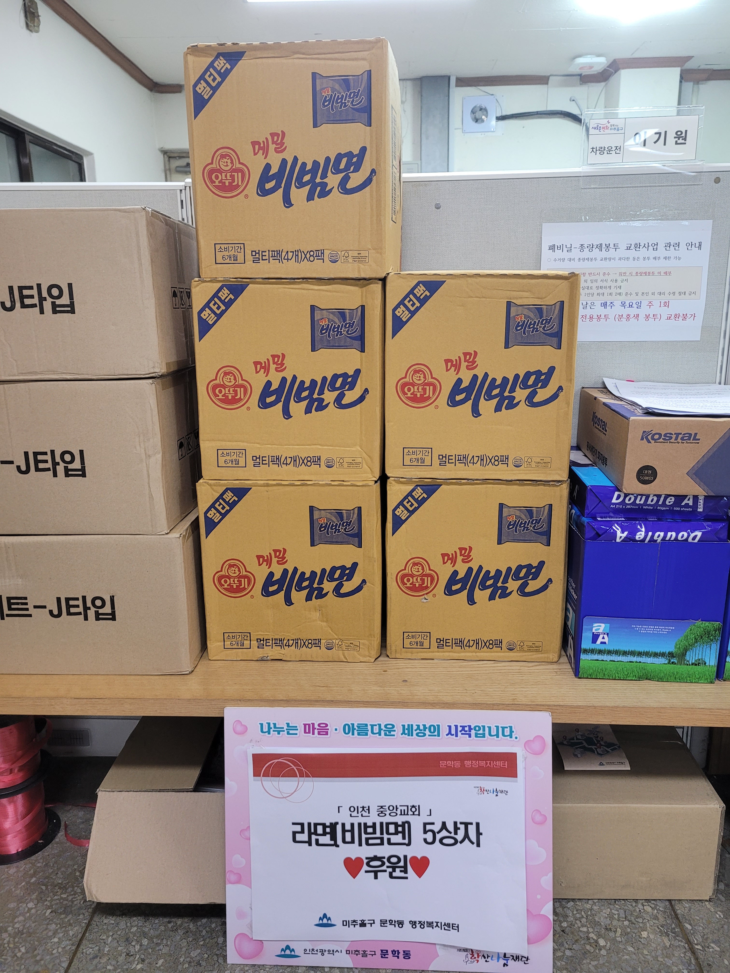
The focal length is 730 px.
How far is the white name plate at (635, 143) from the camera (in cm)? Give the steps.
Opposite edges: (588, 141), (696, 137)
Real size ≈ 19.0 cm
Apparent size = √((696 − 588)² + (141 − 137)²) = 108 px
Depth = focal length × real size ÷ apparent size = 730 × 19.0 ÷ 108 = 128.4 cm
